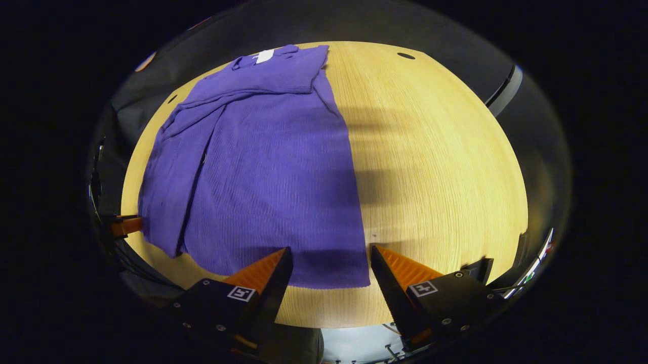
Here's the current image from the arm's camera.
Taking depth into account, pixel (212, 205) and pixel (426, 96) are 365 millimetres apart.
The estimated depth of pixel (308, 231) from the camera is 143 millimetres.
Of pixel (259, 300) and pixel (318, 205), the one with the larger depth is pixel (318, 205).
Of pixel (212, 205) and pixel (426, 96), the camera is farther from pixel (426, 96).
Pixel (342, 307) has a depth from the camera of 125 millimetres.
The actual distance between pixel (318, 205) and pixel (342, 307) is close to 131 millimetres.
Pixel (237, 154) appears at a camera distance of 168 millimetres.
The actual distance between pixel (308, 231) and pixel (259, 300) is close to 85 millimetres.
